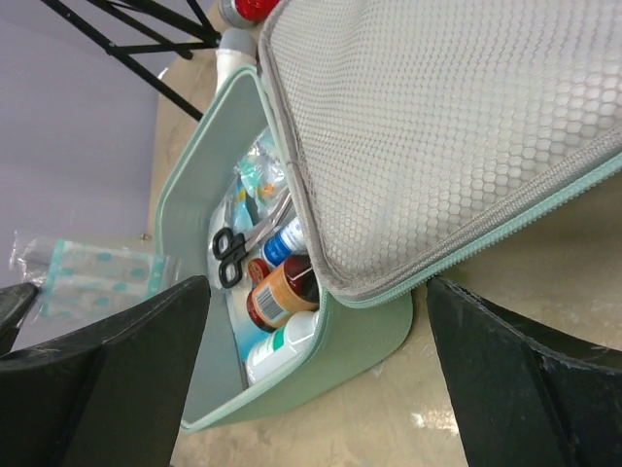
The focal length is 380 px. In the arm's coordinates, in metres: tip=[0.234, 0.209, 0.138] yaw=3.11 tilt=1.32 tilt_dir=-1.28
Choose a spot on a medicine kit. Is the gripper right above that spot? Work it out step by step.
Medicine kit: pixel (432, 125)
Spot straight below the gripper: (379, 294)
Gap right in the picture: about 0.036 m
Gap up in the picture: about 0.066 m
Picture right, in the arm's axes = (cos(yaw), sin(yaw)) = (cos(3.11), sin(3.11)) = (-1.000, 0.032)
Picture up, in the arm's axes = (-sin(yaw), cos(yaw)) = (-0.032, -1.000)
Move = gap right * picture right + gap up * picture up = 0.036 * (-1.000, 0.032) + 0.066 * (-0.032, -1.000) = (-0.038, -0.065) m
New position = tip + move = (0.234, 0.209) + (-0.038, -0.065) = (0.196, 0.144) m
Distance to move = sqrt((-0.038)^2 + (-0.065)^2) = 0.075 m
Lined up (within 0.02 m)? 0.075 >= 0.02, so no
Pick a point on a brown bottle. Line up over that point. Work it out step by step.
Brown bottle: pixel (288, 292)
Spot straight below the gripper: (379, 294)
Gap right in the picture: about -0.119 m
Gap up in the picture: about 0.017 m
Picture right, in the arm's axes = (cos(yaw), sin(yaw)) = (cos(3.11), sin(3.11)) = (-1.000, 0.032)
Picture up, in the arm's axes = (-sin(yaw), cos(yaw)) = (-0.032, -1.000)
Move = gap right * picture right + gap up * picture up = -0.119 * (-1.000, 0.032) + 0.017 * (-0.032, -1.000) = (0.118, -0.021) m
New position = tip + move = (0.234, 0.209) + (0.118, -0.021) = (0.352, 0.188) m
Distance to move = sqrt(0.118^2 + (-0.021)^2) = 0.120 m
Lined up before the move (within 0.02 m)? 0.120 >= 0.02, so no
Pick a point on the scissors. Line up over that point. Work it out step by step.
Scissors: pixel (231, 247)
Spot straight below the gripper: (379, 294)
Gap right in the picture: about -0.217 m
Gap up in the picture: about 0.073 m
Picture right, in the arm's axes = (cos(yaw), sin(yaw)) = (cos(3.11), sin(3.11)) = (-1.000, 0.032)
Picture up, in the arm's axes = (-sin(yaw), cos(yaw)) = (-0.032, -1.000)
Move = gap right * picture right + gap up * picture up = -0.217 * (-1.000, 0.032) + 0.073 * (-0.032, -1.000) = (0.215, -0.080) m
New position = tip + move = (0.234, 0.209) + (0.215, -0.080) = (0.449, 0.129) m
Distance to move = sqrt(0.215^2 + (-0.080)^2) = 0.229 m
Lined up before the move (within 0.02 m)? 0.229 >= 0.02, so no
